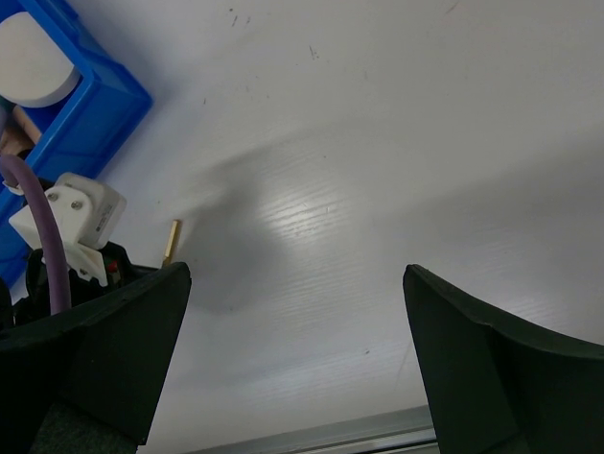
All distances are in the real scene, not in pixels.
(1) What's the distance between the point at column 155, row 302 and the point at column 195, row 382?
Solution: About 32.4 cm.
(2) Am I right that the point at column 155, row 302 is closer to the camera than the point at column 338, row 105, or not?
Solution: Yes.
(3) Which is at less depth: the point at column 523, row 287 or the point at column 429, row 365?
Solution: The point at column 429, row 365.
(4) Measured from the camera, is the point at column 360, row 252 farther than the point at column 195, row 382?
Solution: No.
(5) Does the point at column 140, row 321 sit beyond the 23 cm mark from the camera?
Solution: No.
(6) how far apart the point at column 523, row 287 and the point at column 429, row 365
Solution: About 23.9 cm.
(7) How far apart are the point at column 338, row 105 and the point at column 360, row 252 in real space, point to point?
Solution: About 13.5 cm.
